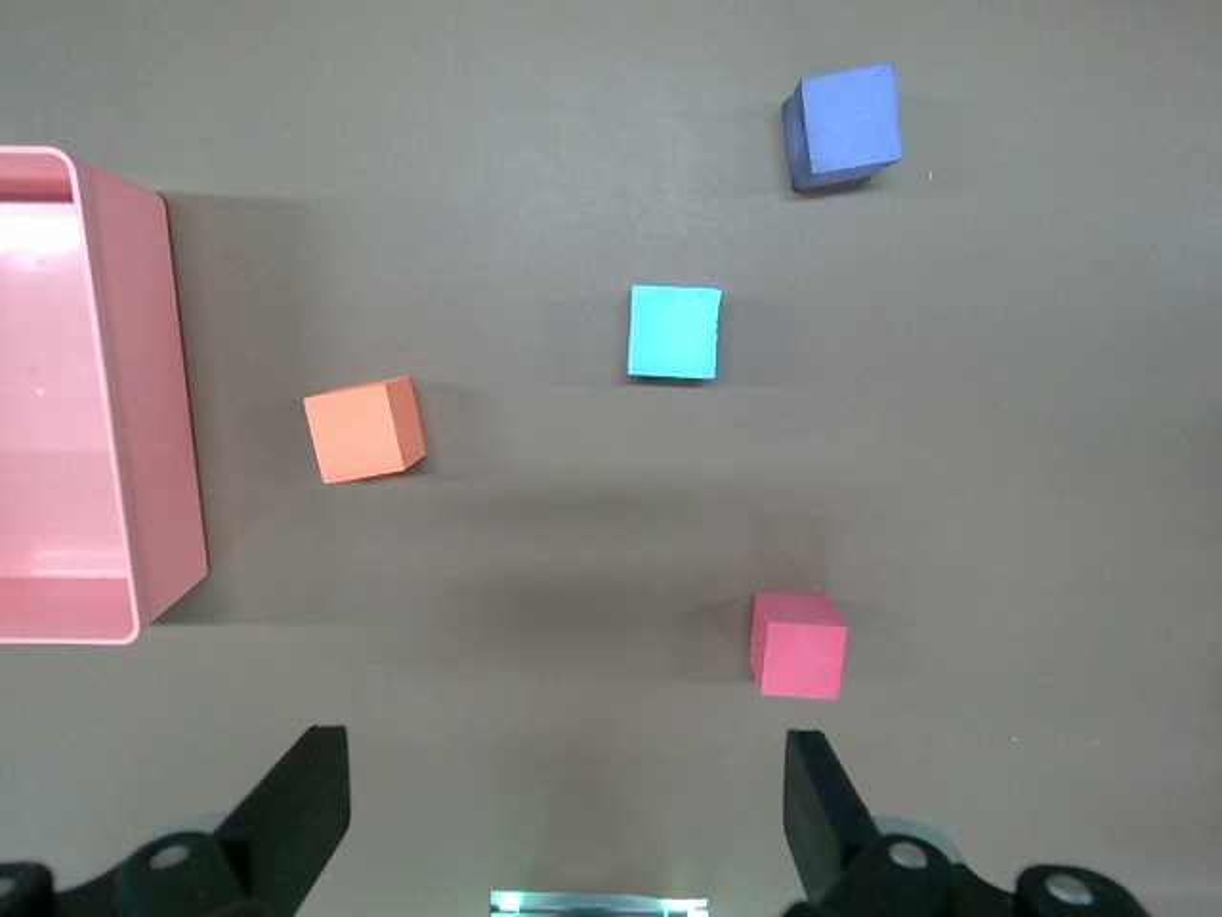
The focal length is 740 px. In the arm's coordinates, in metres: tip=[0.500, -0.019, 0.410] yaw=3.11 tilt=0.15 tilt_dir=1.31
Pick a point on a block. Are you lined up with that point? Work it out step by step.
Block: pixel (842, 115)
Where the gripper would land: (620, 424)
Offset right in the picture ≈ 0.146 m
Offset up in the picture ≈ 0.205 m
Picture right, in the arm's axes = (cos(yaw), sin(yaw)) = (cos(3.11), sin(3.11)) = (-1.000, 0.032)
Picture up, in the arm's axes = (-sin(yaw), cos(yaw)) = (-0.032, -1.000)
Move = offset right × picture right + offset up × picture up = 0.146 × (-1.000, 0.032) + 0.205 × (-0.032, -1.000) = (-0.153, -0.200) m
Goal = tip + move = (0.500, -0.019) + (-0.153, -0.200) = (0.347, -0.219) m
Length of the move = √((-0.153)² + (-0.200)²) = 0.252 m
Lined up (within 0.02 m)? 0.252 ≥ 0.02, so no
